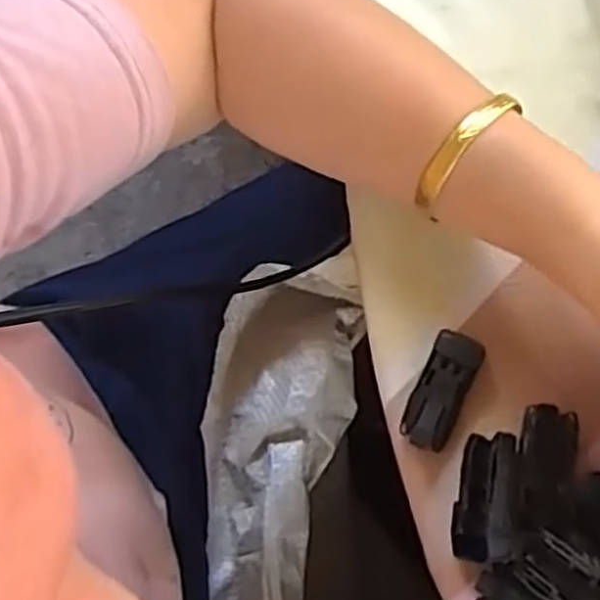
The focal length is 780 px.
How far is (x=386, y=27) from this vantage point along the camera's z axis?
1.031ft

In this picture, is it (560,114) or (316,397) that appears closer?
(560,114)

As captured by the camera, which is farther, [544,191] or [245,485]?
[245,485]

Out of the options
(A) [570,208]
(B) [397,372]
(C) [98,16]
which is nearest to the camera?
(A) [570,208]

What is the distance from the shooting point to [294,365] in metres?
0.566

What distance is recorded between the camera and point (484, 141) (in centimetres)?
28.2

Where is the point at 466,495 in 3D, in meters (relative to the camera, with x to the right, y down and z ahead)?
(0.063, 0.073, 0.302)

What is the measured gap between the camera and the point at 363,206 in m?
0.335

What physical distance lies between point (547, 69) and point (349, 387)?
0.944ft

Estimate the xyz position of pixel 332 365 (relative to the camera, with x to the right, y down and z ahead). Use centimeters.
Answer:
(2.3, 4.5, 55.4)

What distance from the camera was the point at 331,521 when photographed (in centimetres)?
72.8

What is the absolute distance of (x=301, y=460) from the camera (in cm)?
54.9

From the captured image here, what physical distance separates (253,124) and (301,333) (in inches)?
10.04

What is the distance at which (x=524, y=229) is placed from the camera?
0.277 meters

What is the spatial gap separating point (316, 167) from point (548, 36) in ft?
0.424

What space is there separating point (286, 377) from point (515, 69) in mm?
292

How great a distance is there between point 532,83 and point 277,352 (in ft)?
0.983

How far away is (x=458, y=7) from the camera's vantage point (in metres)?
0.361

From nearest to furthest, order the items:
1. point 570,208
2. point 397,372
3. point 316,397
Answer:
point 570,208, point 397,372, point 316,397

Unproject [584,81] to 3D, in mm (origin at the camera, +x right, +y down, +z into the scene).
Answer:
(132, -101, 348)

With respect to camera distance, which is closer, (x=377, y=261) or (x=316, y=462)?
(x=377, y=261)

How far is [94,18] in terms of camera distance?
0.294 m

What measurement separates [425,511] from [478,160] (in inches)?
5.43
